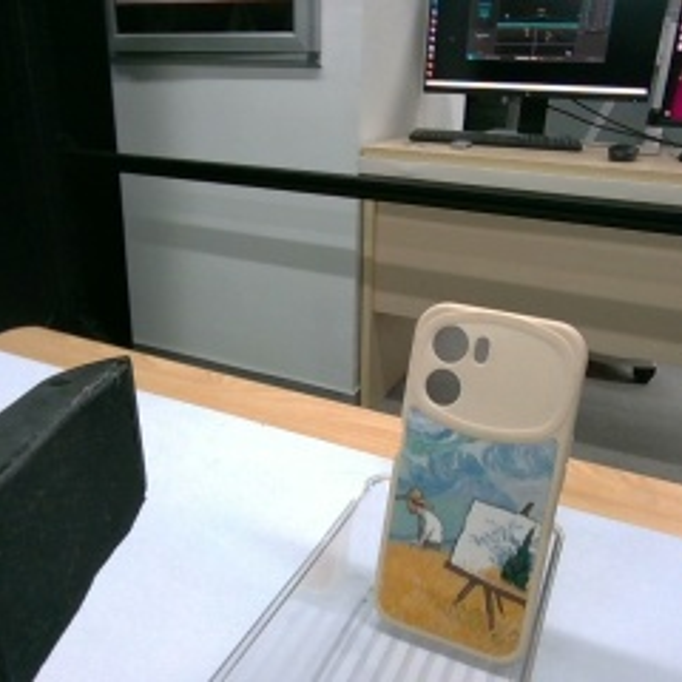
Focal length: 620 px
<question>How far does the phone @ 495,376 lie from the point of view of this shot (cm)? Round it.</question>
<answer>Estimated at 29cm.</answer>
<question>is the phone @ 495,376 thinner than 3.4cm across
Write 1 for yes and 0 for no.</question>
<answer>0</answer>
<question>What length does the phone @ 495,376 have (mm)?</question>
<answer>close to 164mm</answer>
